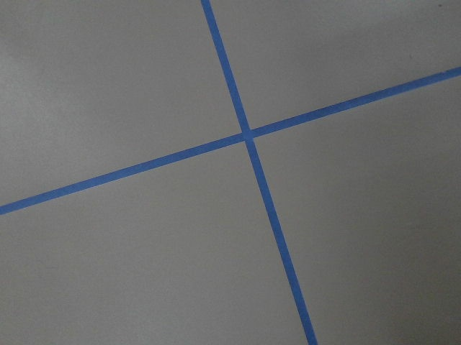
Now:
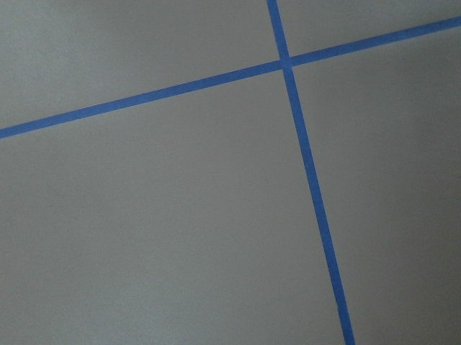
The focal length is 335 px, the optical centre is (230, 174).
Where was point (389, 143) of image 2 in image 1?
[345, 201]
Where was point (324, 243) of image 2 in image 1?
[294, 297]
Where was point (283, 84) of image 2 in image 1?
[246, 154]
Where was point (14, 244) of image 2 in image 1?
[5, 316]
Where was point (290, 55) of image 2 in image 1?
[251, 128]
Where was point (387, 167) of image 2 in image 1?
[346, 222]
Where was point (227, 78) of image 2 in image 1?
[196, 151]
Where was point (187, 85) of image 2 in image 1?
[160, 159]
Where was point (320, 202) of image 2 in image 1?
[287, 259]
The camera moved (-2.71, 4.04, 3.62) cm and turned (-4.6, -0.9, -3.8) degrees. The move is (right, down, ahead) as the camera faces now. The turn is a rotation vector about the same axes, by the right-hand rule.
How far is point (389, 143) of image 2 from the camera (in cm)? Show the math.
Same point in image 1: (345, 201)
Lens distortion: small
With the camera's turn undone = (345, 201) rotated by (4.6, 0.9, 3.8) degrees = (349, 182)
Parallax in x = 349 − 389 = -40 px
Pixels from centre = 349 − 230 = 119 px
Depth = (focal length × move right − pixels from centre × move ahead) / parallax = (335 × (-2.71) − 119 × 3.62) / (-40) = (-907.85 − 430.78) / (-40) = -1338.63 / (-40) = 33.5 cm
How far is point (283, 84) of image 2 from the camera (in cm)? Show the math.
Same point in image 1: (246, 154)
Lens distortion: small
With the camera's turn undone = (246, 154) rotated by (4.6, 0.9, 3.8) degrees = (254, 128)
Parallax in y = 128 − 84 = 44 px
Pixels from centre = 128 − 174 = -46 px
Depth = (focal length × move down − pixels from centre × move ahead) / parallax = (335 × 4.04 − (-46) × 3.62) / 44 = (1353.4 − (-166.52)) / 44 = 1519.92 / 44 = 34.5 cm
